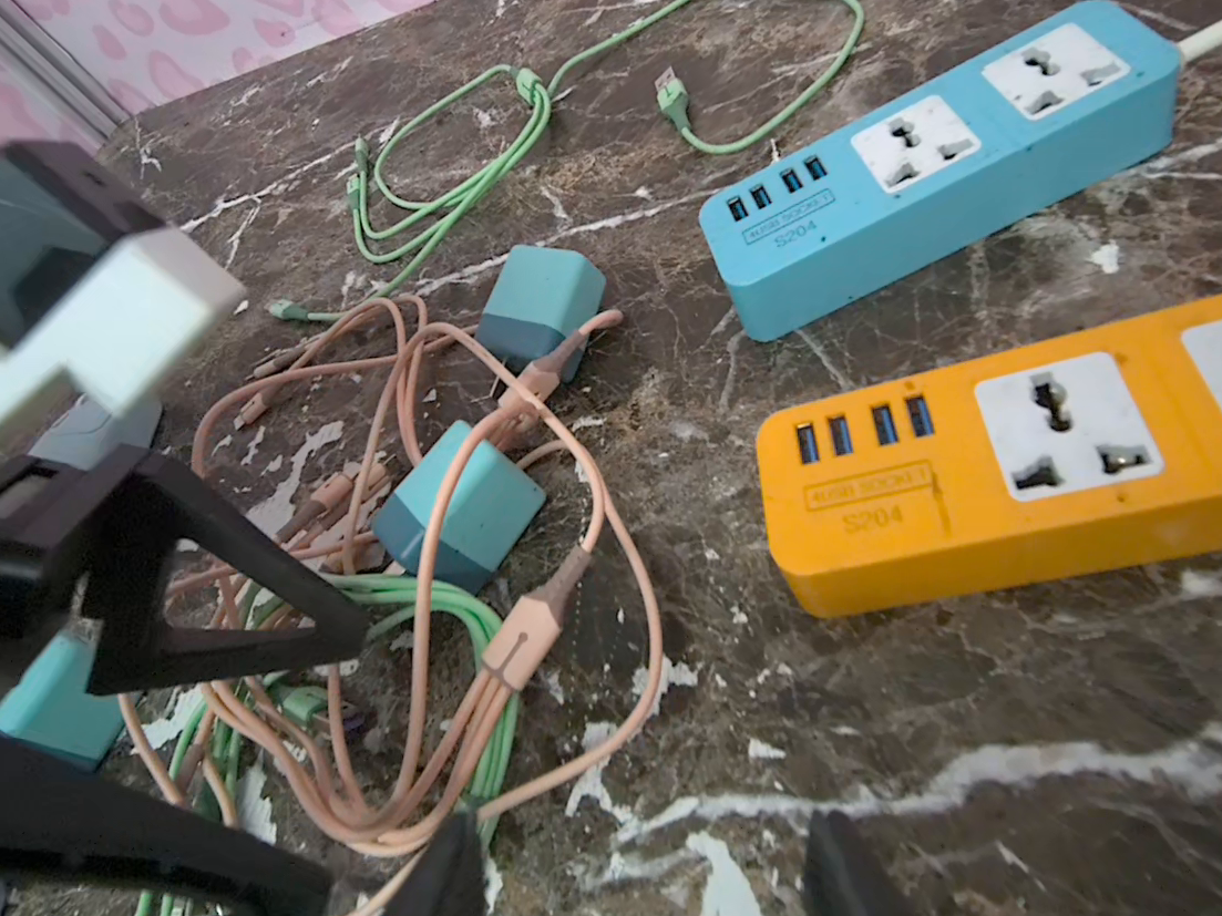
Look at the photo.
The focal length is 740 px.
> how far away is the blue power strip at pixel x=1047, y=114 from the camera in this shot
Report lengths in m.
0.244 meters
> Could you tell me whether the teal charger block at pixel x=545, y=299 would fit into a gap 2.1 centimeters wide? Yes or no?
no
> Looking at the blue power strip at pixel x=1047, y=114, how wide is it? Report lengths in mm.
57 millimeters
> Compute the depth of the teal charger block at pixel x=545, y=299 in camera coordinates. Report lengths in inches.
11.6 inches
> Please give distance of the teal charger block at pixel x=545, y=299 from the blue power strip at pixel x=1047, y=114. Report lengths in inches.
7.3 inches
